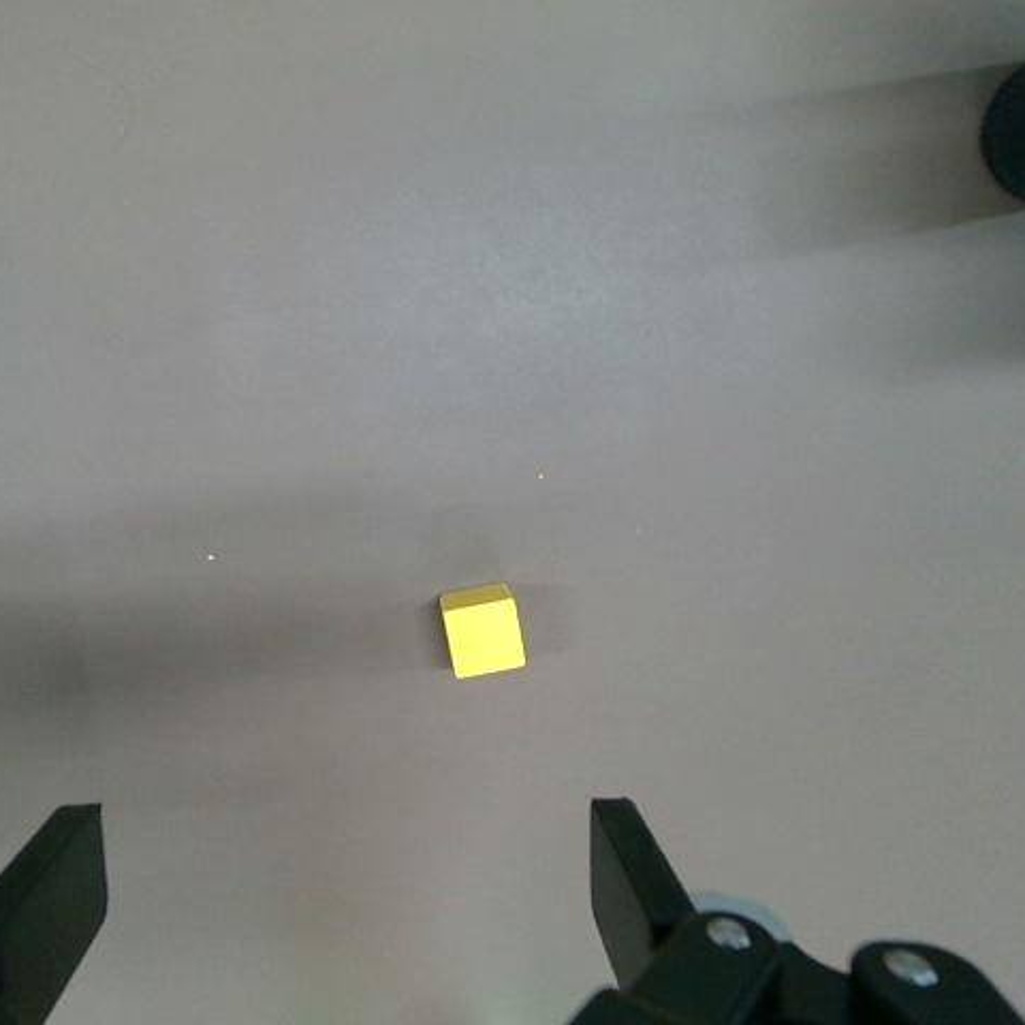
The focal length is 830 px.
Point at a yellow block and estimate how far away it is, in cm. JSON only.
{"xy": [479, 618], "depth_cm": 56.4}
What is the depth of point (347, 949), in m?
0.664
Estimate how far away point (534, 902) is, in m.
0.656
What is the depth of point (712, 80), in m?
0.551
